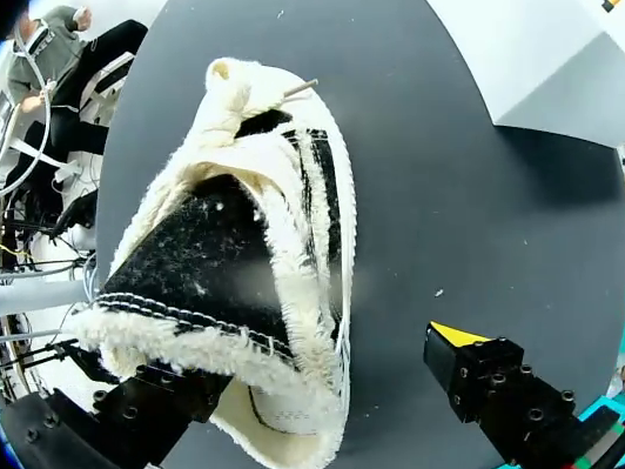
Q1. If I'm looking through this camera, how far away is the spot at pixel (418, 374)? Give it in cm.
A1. 14.6

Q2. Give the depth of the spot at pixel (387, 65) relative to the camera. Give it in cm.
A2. 16.3

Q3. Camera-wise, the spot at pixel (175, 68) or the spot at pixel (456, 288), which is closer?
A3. spot at pixel (456, 288)

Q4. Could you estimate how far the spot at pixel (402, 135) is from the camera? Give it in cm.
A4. 15.8

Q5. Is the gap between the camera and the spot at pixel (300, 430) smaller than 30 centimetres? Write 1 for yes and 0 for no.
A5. 1

